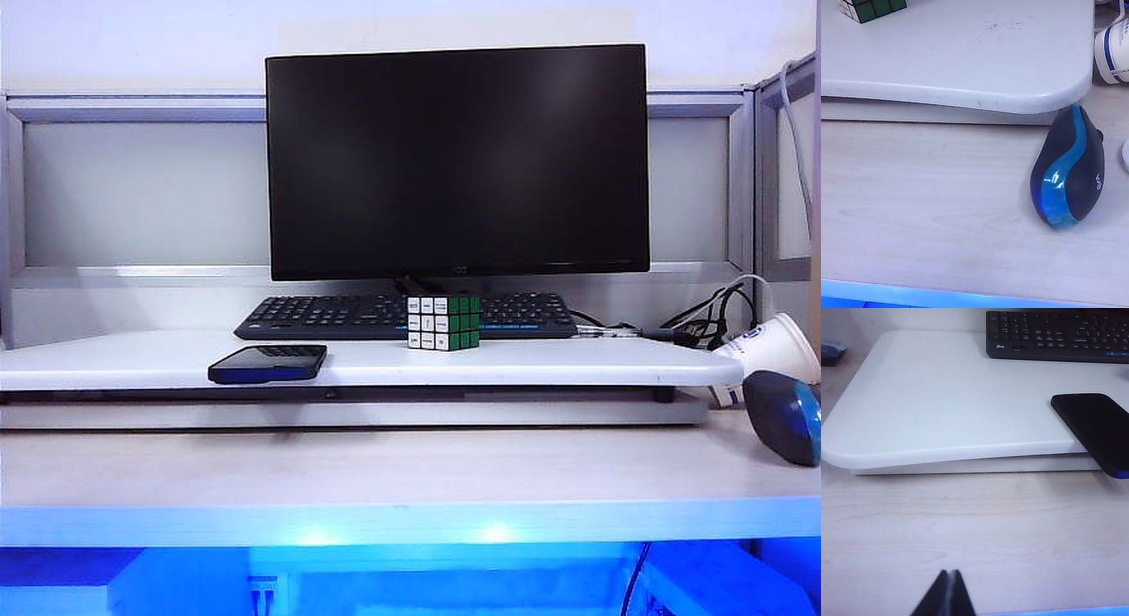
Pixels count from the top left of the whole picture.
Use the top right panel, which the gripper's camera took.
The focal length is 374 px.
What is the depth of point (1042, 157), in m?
0.249
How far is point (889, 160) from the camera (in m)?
0.336
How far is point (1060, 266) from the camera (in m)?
0.245
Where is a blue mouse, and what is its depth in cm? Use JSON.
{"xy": [1070, 170], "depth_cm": 23.4}
